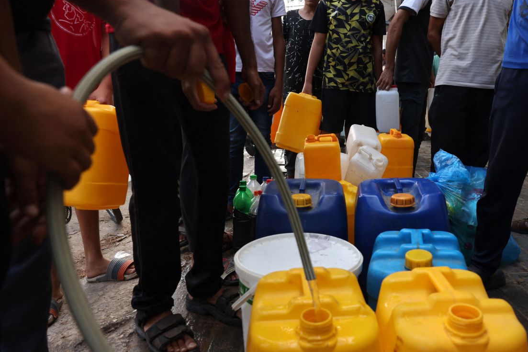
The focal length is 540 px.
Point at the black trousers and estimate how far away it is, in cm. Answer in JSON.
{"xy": [158, 184], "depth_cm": 155.6}
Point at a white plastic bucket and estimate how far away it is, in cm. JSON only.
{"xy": [289, 258], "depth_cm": 149.8}
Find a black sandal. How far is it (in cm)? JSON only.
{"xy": [216, 308], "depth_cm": 175.7}
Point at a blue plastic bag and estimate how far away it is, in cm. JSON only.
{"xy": [464, 202], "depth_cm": 216.8}
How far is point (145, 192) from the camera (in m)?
1.550
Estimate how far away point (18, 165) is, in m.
0.798
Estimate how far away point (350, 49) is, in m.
3.023
